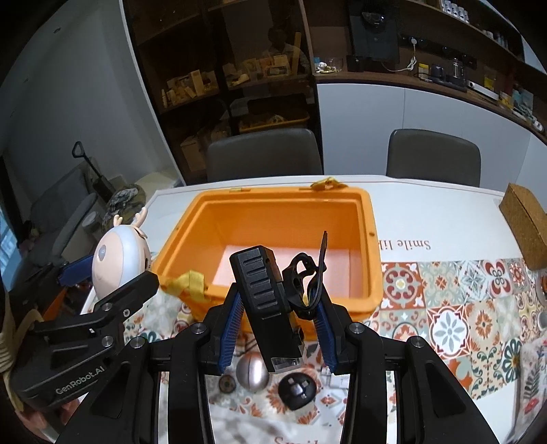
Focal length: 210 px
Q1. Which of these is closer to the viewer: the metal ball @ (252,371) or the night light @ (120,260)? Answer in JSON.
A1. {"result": "night light"}

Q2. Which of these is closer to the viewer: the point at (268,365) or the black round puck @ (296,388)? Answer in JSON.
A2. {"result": "point at (268,365)"}

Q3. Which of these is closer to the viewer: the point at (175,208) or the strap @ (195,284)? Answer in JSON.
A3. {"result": "strap @ (195,284)"}

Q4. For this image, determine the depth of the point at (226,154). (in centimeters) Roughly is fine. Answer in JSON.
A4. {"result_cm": 65}

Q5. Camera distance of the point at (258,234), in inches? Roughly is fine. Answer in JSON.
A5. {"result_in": 16}

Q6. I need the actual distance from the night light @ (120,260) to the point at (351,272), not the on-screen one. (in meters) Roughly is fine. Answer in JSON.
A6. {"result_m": 0.32}

